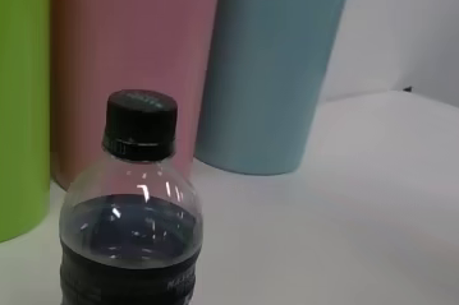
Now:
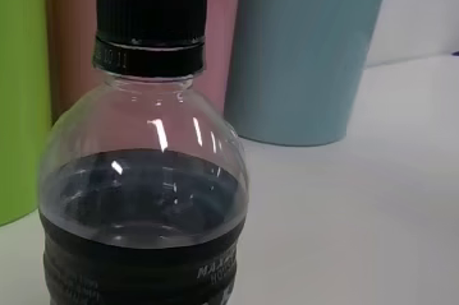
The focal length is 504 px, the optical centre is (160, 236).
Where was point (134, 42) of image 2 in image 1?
[130, 140]
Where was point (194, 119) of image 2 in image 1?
[167, 183]
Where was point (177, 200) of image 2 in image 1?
[154, 235]
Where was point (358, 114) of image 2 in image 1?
[314, 146]
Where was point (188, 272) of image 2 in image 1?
[161, 284]
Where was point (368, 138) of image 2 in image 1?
[320, 169]
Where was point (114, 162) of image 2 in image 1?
[114, 209]
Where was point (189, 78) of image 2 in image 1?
[165, 160]
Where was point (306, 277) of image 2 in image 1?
[256, 288]
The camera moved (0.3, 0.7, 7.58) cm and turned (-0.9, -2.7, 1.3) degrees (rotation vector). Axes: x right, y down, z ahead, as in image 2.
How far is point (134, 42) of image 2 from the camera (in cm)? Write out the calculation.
Match in image 1: (130, 140)
Lens distortion: small
Corrected for the turn = (130, 140) rotated by (0.9, 2.7, -1.3) degrees = (151, 132)
Parallax in y = 132 − 42 = 90 px
Pixels from centre = 132 − 236 = -104 px
Depth = (focal length × move down − pixels from centre × move ahead) ÷ parallax = (504 × 0.7 − (-104) × 7.58) ÷ 90 = (352.8 − (-788.32)) ÷ 90 = 1141.12 ÷ 90 = 12.7 cm
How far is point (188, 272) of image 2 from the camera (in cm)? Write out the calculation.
Match in image 1: (161, 284)
Lens distortion: small
Corrected for the turn = (161, 284) rotated by (0.9, 2.7, -1.3) degrees = (186, 276)
Parallax in y = 276 − 272 = 4 px, too small to triangulate
Depth by eye ≈ 14.6 cm
